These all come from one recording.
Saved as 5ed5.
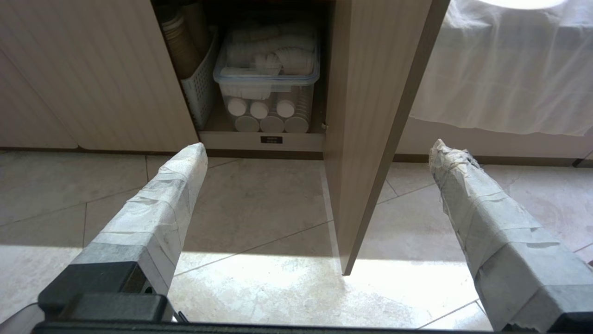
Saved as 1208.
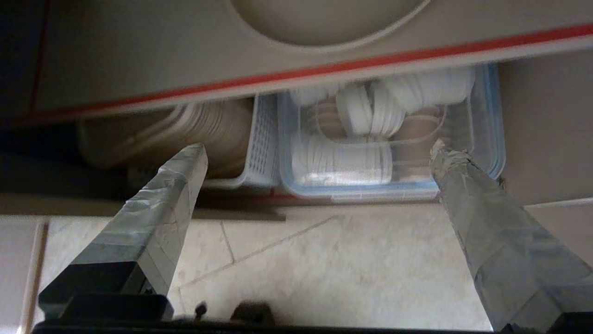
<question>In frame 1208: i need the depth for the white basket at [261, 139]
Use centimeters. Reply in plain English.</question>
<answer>Approximately 56.1 cm.</answer>
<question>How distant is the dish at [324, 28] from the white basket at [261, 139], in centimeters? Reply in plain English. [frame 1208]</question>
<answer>Around 31.8 cm, point to point.</answer>
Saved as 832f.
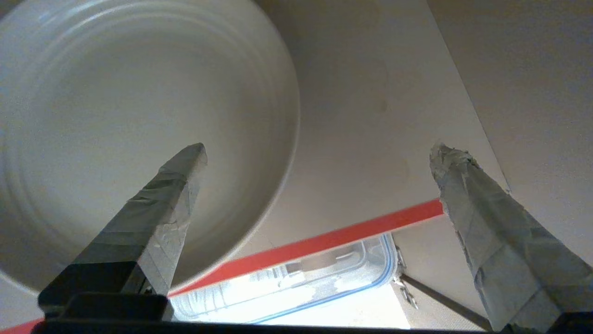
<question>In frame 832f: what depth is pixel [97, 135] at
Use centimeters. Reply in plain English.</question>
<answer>Approximately 20.3 cm.</answer>
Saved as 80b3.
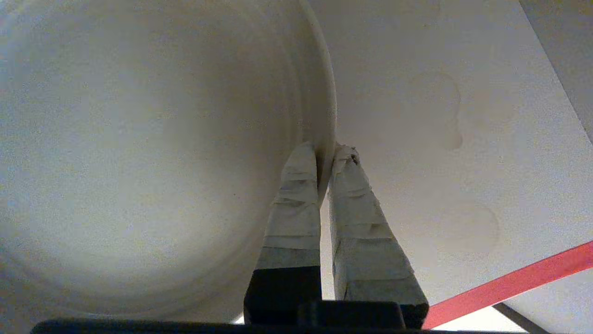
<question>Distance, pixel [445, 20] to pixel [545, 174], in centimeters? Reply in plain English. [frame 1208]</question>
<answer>It's about 21.9 cm.</answer>
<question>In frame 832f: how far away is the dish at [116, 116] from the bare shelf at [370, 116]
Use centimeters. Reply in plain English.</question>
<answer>Close to 17.5 cm.</answer>
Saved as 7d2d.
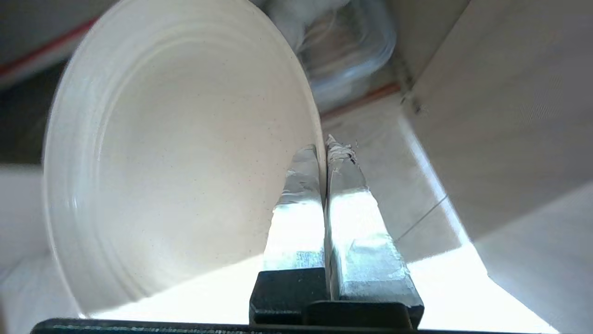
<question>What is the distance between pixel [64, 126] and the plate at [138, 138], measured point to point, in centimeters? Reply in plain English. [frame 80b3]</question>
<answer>Around 4.5 cm, point to point.</answer>
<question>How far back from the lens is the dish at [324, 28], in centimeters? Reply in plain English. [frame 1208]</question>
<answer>I'd say 26.5 cm.</answer>
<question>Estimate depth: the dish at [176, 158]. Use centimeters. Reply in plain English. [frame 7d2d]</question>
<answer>I'd estimate 20.2 cm.</answer>
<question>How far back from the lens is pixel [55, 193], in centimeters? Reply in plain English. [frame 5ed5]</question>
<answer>95.5 cm.</answer>
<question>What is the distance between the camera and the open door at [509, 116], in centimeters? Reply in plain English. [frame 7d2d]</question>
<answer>Close to 29.4 cm.</answer>
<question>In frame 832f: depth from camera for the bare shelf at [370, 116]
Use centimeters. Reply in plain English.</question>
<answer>Approximately 19.8 cm.</answer>
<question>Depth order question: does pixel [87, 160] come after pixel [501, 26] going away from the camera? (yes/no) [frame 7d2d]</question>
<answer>No.</answer>
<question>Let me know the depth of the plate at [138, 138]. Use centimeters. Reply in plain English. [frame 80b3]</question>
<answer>Roughly 18.1 cm from the viewpoint.</answer>
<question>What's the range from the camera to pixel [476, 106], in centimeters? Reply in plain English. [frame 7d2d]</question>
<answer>I'd say 34.6 cm.</answer>
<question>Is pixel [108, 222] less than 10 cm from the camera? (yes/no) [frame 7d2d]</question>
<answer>No.</answer>
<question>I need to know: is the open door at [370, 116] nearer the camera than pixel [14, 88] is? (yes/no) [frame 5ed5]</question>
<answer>Yes.</answer>
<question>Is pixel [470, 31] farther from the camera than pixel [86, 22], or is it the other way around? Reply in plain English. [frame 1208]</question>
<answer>Probably pixel [86, 22].</answer>
